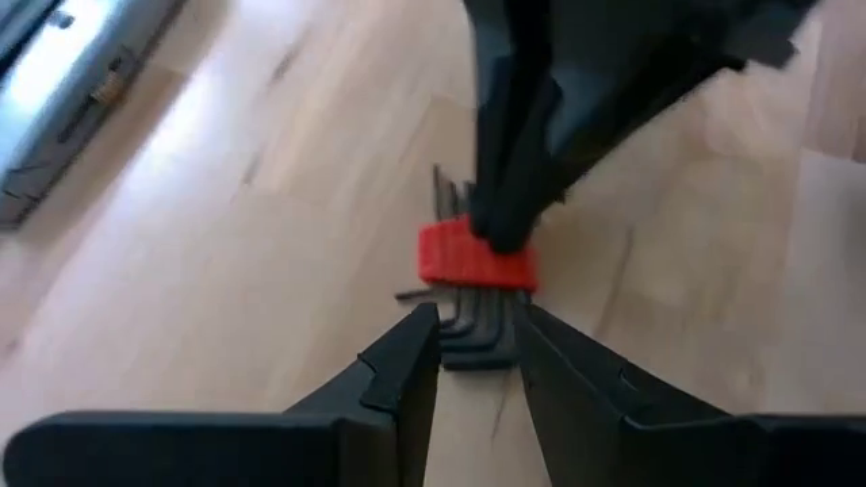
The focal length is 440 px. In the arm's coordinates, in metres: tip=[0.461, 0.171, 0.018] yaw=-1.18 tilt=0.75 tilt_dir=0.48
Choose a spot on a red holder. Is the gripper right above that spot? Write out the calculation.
Red holder: at (475, 254)
Going straight down, the gripper lands at: (477, 337)
Gap right in the picture ≈ 0.000 m
Gap up in the picture ≈ 0.024 m
Picture right, in the arm's axes = (cos(yaw), sin(yaw)) = (cos(-1.18), sin(-1.18)) = (0.381, -0.925)
Picture up, in the arm's axes = (-sin(yaw), cos(yaw)) = (0.925, 0.381)
Move = gap right × picture right + gap up × picture up = 0.000 × (0.381, -0.925) + 0.024 × (0.925, 0.381) = (0.022, 0.009) m
New position = tip + move = (0.461, 0.171) + (0.022, 0.009) = (0.483, 0.180) m
Length of the move = √(0.022² + 0.009²) = 0.024 m
Lined up (within 0.02 m)? 0.024 ≥ 0.02, so no
